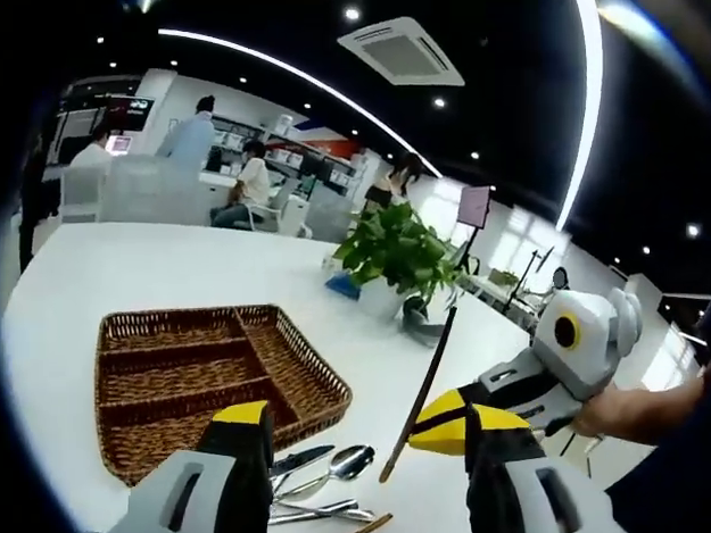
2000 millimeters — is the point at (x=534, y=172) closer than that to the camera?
no
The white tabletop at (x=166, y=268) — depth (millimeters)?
475 millimeters
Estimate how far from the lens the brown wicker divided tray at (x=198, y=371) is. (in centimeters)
28 centimeters
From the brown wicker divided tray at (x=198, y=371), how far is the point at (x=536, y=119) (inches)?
138 inches
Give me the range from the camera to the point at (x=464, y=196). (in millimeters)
2040 millimeters
